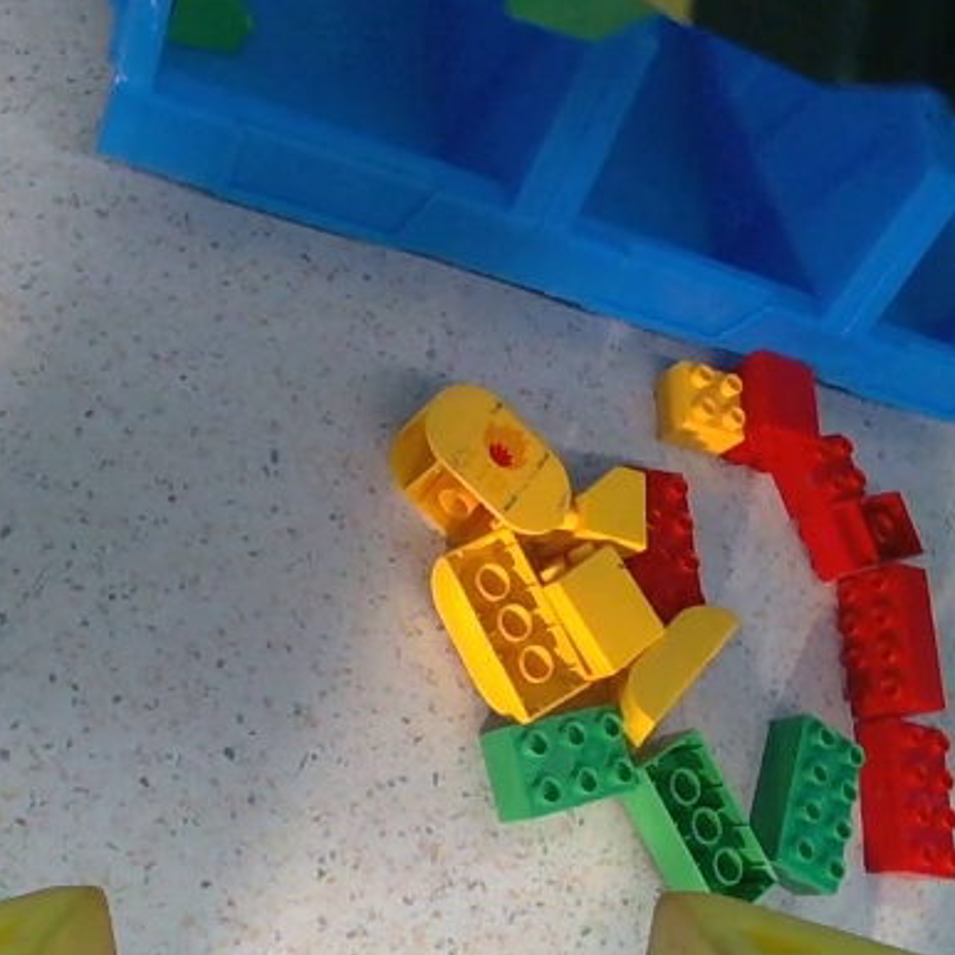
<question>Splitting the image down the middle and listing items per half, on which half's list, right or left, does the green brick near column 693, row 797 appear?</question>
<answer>right</answer>
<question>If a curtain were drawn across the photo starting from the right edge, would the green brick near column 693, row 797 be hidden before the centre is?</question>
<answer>yes</answer>
